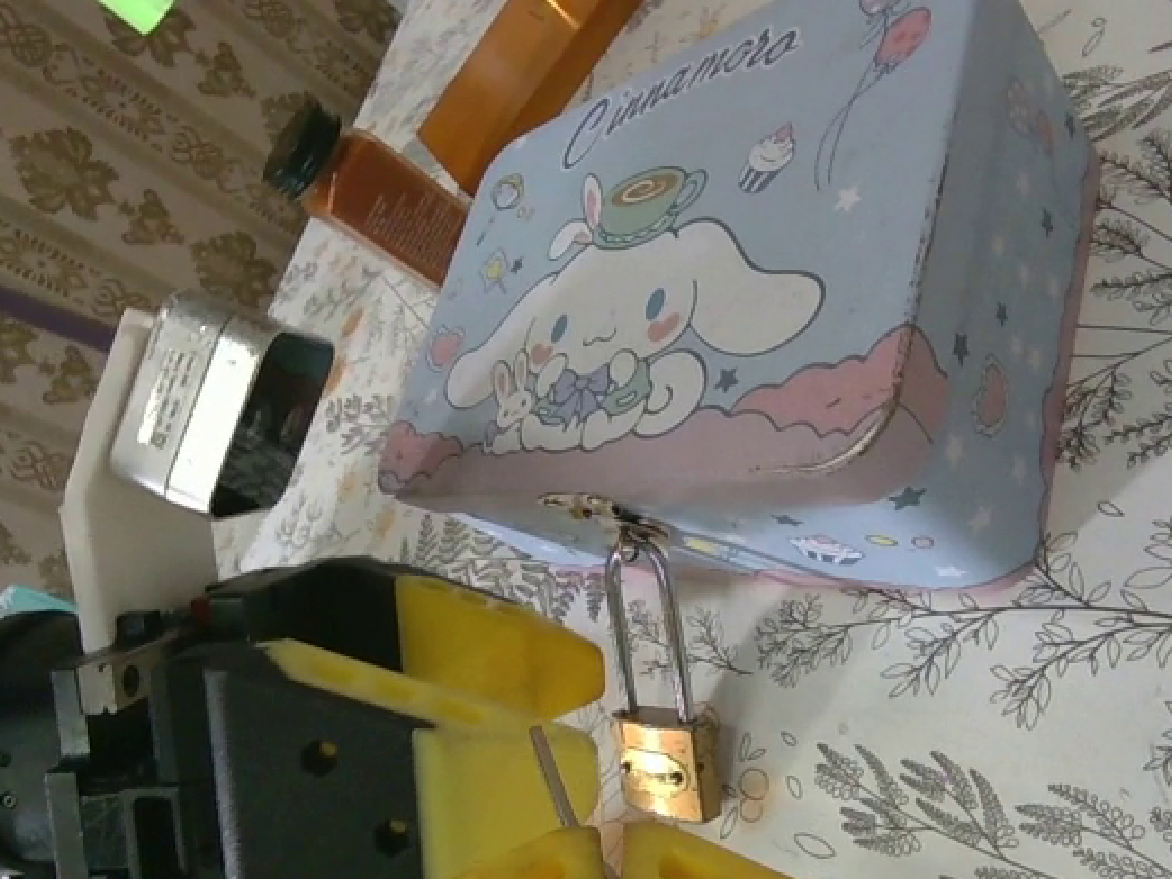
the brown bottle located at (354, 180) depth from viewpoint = 0.386 m
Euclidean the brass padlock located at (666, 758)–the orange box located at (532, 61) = 0.389 m
